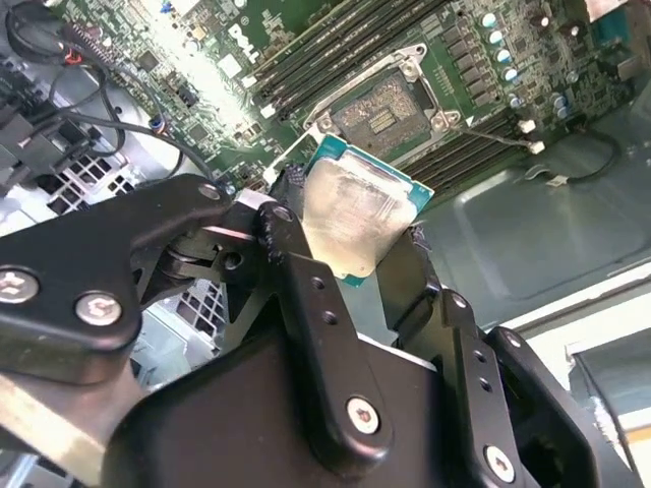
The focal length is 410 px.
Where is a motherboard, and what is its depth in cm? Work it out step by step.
Position in the image: (425, 83)
Edges: (159, 97), (629, 97)
Span in pixels = 629 - 159 = 470 px
Actual span ~ 34.5 cm
Distance = focal length * actual span / span in pixels = 410 * 34.5 / 470 = 30.1 cm
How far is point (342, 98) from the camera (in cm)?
29.3
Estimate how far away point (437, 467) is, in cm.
6.8
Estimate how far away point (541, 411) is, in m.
0.094
